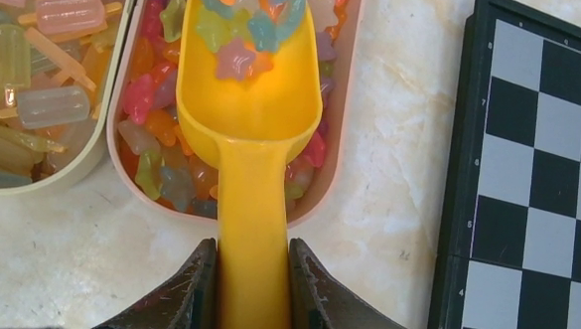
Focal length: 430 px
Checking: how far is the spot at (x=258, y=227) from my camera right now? Approximately 13.2 centimetres
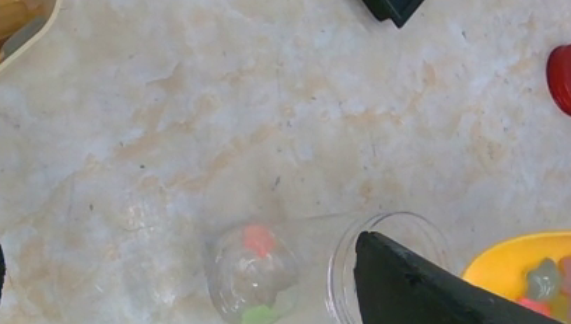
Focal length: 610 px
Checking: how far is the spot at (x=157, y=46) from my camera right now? Approximately 35.0 centimetres
